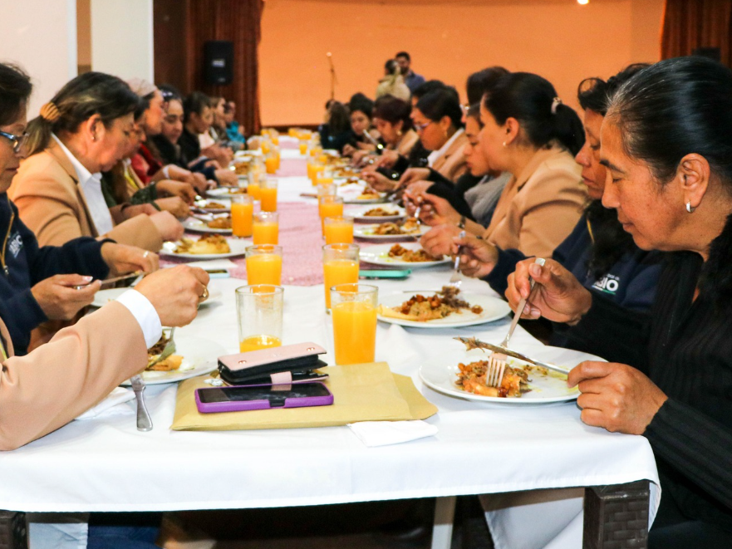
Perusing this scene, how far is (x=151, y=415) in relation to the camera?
48.8 inches

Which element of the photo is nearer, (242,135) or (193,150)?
(193,150)

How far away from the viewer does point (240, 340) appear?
1.57 metres

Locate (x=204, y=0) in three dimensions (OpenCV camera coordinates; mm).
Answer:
(-2480, -4219, 13411)

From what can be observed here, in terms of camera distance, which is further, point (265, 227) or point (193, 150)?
point (193, 150)

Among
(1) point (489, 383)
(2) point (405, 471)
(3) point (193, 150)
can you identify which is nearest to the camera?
(2) point (405, 471)

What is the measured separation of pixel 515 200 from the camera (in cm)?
281

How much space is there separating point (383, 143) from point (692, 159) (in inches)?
232

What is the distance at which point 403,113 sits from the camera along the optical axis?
6.90 metres

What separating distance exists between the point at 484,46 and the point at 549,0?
1454 mm

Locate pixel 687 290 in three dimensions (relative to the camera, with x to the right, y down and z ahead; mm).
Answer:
(551, 27, 1528)

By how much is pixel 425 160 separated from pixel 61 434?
13.8 ft

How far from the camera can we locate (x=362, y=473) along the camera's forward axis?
3.64 feet

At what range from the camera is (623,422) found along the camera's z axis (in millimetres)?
1176

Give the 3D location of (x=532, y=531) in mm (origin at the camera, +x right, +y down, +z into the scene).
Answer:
(293, 454, 1578)

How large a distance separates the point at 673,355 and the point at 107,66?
7098 mm

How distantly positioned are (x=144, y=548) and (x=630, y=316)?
1010 millimetres

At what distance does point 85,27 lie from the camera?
1416 centimetres

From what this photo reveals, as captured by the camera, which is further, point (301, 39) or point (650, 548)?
point (301, 39)

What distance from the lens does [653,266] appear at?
194 centimetres

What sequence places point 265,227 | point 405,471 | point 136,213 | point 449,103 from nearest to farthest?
point 405,471 → point 265,227 → point 136,213 → point 449,103

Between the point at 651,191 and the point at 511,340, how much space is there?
1.46 feet

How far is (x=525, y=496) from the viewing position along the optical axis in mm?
1593
